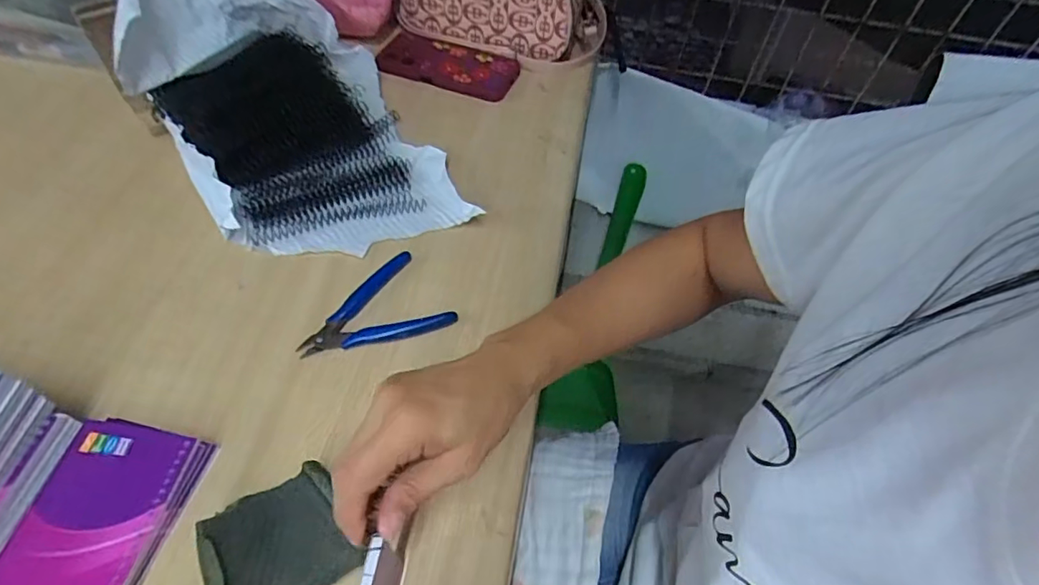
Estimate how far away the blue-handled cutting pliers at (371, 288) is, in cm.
44.7
